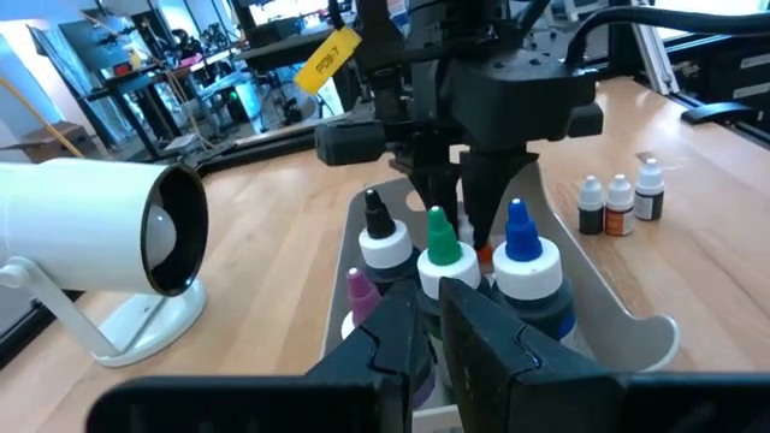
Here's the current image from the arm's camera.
Query: does the blue-tipped bottle seen at [525, 259] fall within 200mm of gripper tips
Result: Yes.
Query: Gripper pointing at the green-tipped bottle seen at [443, 259] with under 10mm of offset from its axis?
Result: No.
Query: What is the depth value of the green-tipped bottle seen at [443, 259]?
Result: 176mm.
